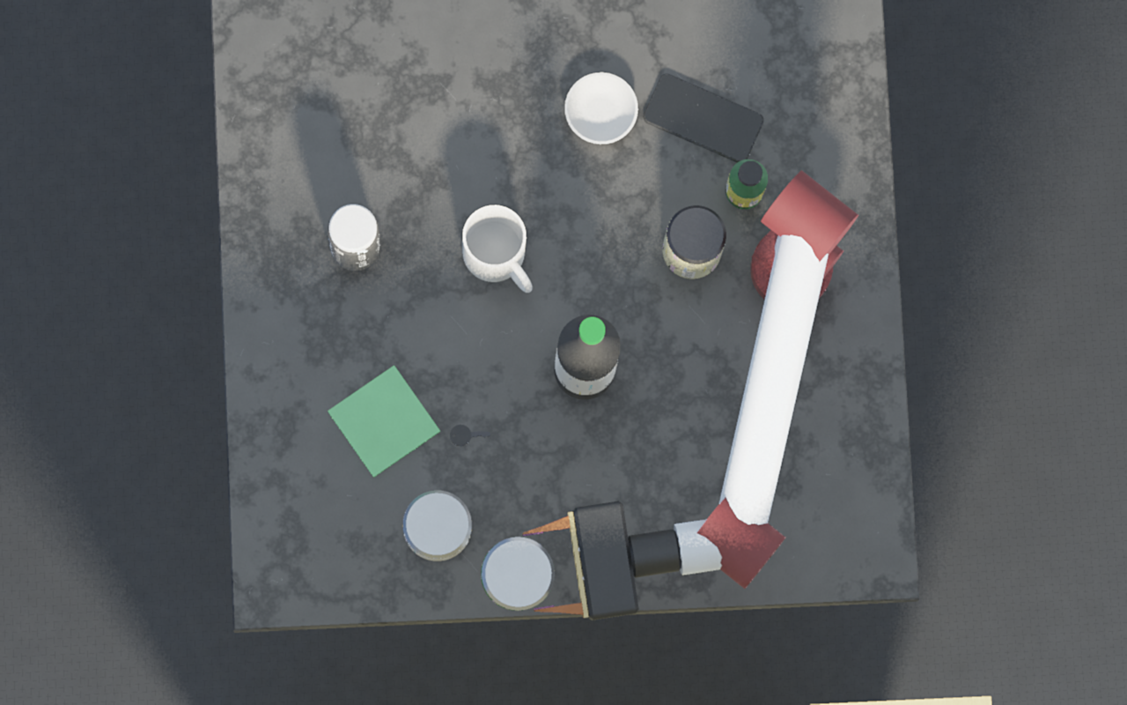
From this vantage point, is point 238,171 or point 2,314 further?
point 2,314

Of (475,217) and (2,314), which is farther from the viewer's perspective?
(2,314)

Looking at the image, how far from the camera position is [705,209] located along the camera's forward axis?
5.268 meters

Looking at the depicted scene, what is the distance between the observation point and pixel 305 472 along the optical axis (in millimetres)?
5313

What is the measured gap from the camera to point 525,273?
207.66 inches

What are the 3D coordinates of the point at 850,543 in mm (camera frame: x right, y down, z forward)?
(359, 238, 5316)

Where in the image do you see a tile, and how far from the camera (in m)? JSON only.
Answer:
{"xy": [384, 421], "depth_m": 5.319}

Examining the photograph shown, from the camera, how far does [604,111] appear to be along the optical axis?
5.393 metres

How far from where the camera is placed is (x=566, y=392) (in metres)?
5.328

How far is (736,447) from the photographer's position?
4.971 meters

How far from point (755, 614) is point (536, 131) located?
1.123 m

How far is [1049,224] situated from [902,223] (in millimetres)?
221

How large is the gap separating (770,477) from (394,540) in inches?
22.47

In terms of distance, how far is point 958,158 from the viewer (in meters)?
6.359

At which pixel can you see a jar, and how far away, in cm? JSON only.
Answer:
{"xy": [354, 237], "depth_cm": 522.9}

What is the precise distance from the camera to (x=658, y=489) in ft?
17.456

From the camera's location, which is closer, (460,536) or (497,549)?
(497,549)

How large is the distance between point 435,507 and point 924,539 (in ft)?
3.970

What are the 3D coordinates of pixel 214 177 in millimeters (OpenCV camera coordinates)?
(-518, -260, 6325)
